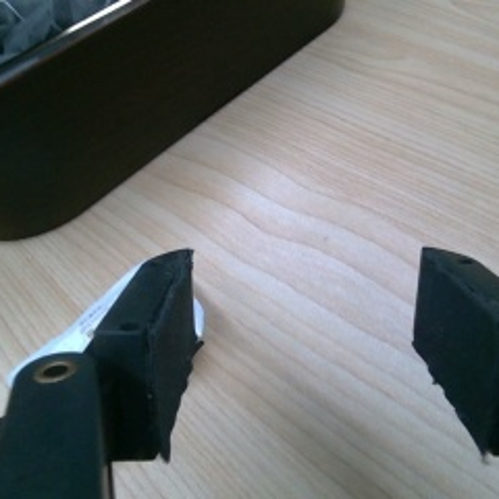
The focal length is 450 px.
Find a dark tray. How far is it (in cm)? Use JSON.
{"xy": [15, 148], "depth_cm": 15.7}
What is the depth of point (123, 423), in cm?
7.0
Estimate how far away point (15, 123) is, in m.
0.152
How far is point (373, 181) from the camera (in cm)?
18.8
